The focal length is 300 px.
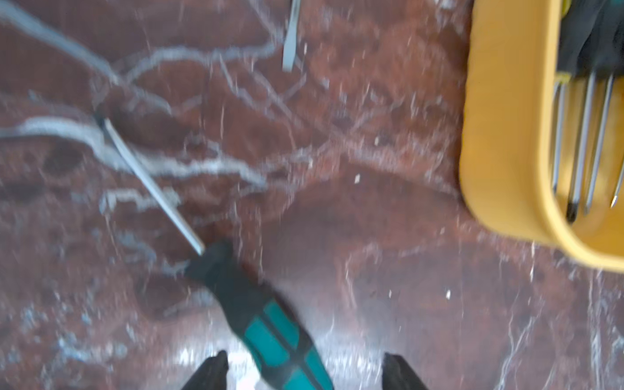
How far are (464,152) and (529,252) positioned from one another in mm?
96

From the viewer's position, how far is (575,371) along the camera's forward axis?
0.24 metres

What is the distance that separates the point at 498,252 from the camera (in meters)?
0.22

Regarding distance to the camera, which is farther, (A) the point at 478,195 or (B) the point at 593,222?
(B) the point at 593,222

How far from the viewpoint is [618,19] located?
213 millimetres

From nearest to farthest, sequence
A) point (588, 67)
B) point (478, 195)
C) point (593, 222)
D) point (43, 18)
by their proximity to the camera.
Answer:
point (43, 18)
point (478, 195)
point (588, 67)
point (593, 222)

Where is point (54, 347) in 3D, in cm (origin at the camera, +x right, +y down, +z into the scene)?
(-12.1, 6.7, 13.5)

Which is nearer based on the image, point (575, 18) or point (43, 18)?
point (43, 18)

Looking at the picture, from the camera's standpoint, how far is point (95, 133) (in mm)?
142

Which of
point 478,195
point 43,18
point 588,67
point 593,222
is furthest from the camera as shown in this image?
point 593,222

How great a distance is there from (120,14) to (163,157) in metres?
0.07

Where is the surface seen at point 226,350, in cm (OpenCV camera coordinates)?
(-4.6, 7.9, 15.8)

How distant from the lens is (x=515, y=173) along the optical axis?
0.15 m

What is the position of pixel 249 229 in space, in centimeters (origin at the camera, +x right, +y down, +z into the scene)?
(-3.4, 1.8, 16.3)

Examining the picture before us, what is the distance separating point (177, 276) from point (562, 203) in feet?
0.90

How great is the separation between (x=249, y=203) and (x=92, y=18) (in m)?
0.11

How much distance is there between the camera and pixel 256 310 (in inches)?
5.43

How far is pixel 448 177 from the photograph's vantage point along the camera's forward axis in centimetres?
20.3

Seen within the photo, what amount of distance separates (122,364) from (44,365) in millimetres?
33

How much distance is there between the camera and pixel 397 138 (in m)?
0.19

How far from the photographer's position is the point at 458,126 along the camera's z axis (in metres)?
0.20

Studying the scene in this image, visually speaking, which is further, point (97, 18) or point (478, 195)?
point (478, 195)

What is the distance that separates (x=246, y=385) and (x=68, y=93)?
6.49 inches
